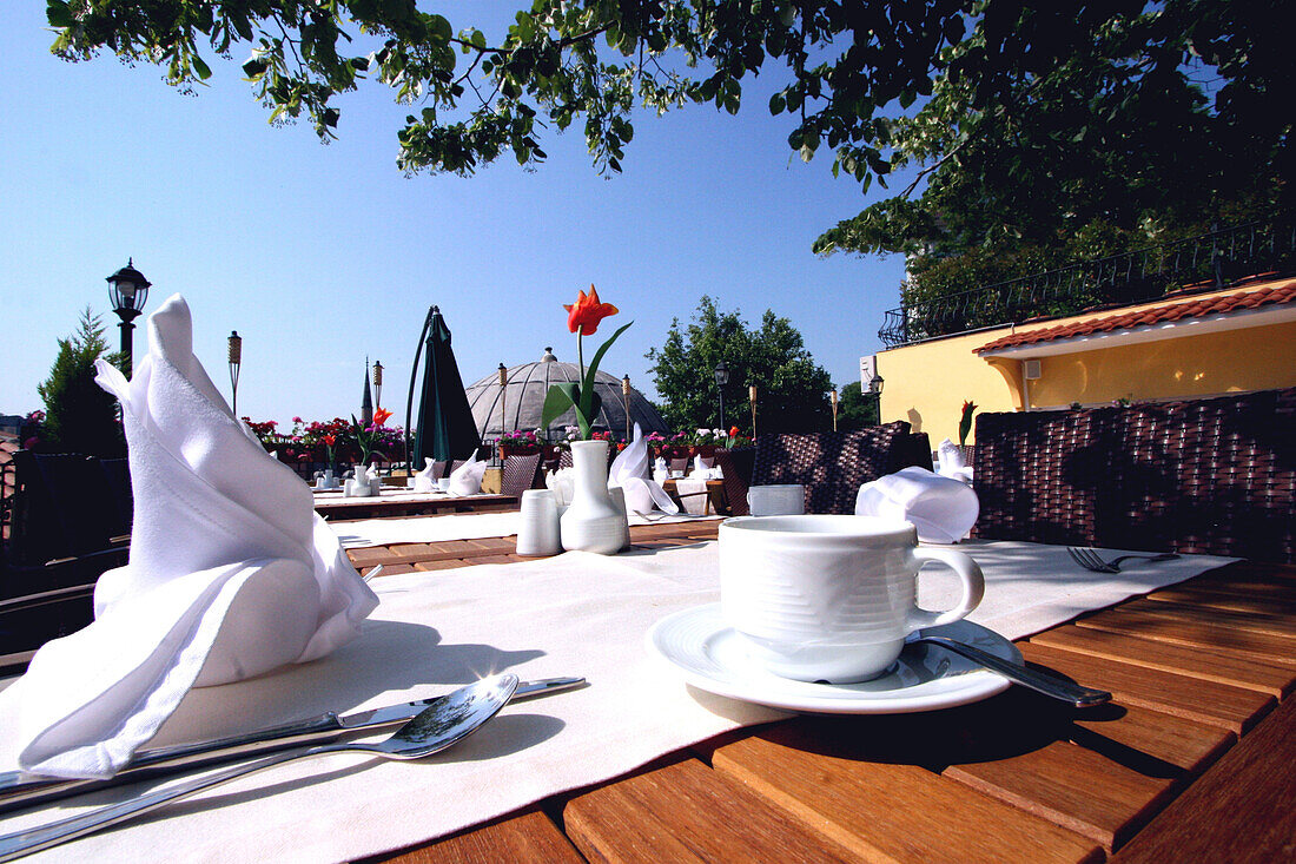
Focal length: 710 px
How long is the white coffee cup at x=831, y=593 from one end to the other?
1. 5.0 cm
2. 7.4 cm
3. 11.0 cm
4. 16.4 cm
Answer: 3
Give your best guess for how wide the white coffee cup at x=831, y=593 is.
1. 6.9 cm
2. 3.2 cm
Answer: 1
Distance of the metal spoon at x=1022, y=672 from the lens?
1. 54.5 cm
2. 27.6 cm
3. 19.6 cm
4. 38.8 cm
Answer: 2
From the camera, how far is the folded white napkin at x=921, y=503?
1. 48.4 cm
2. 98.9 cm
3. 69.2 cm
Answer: 3
